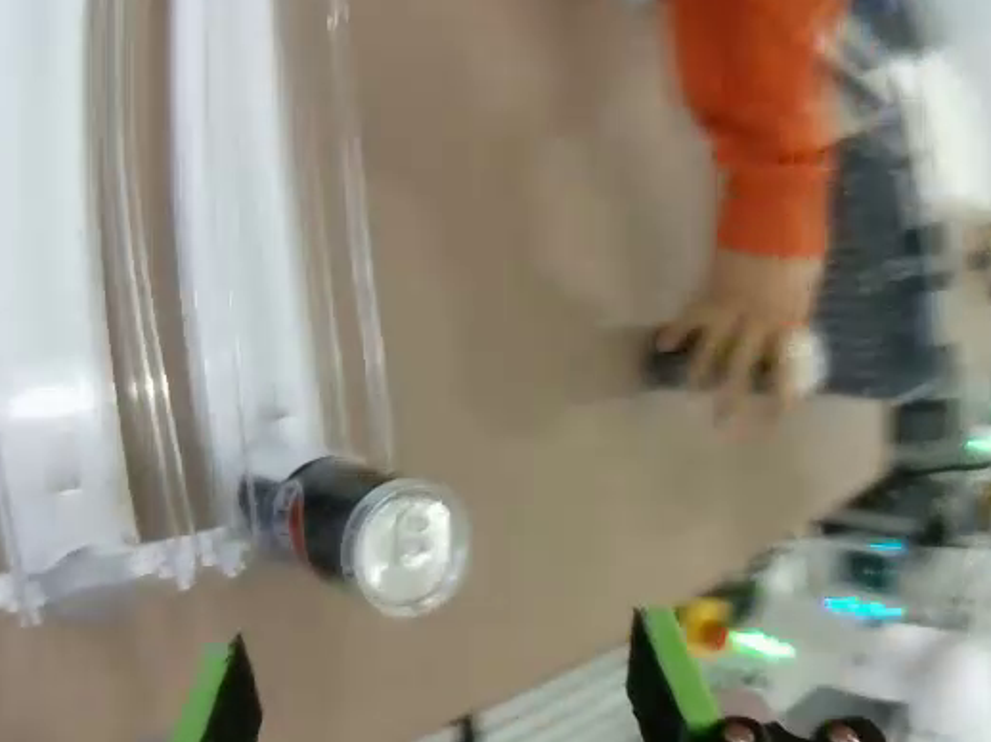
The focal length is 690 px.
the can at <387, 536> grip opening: 49 mm
